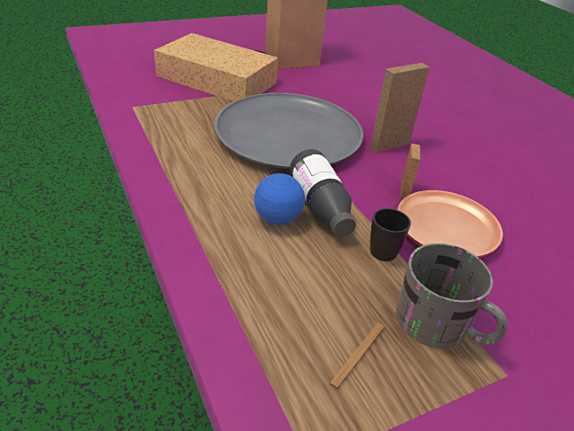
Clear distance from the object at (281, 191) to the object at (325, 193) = 0.6 centimeters
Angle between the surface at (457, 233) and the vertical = 90°
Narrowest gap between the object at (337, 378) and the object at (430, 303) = 1.9 centimeters
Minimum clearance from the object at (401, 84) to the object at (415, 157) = 8.9 centimeters
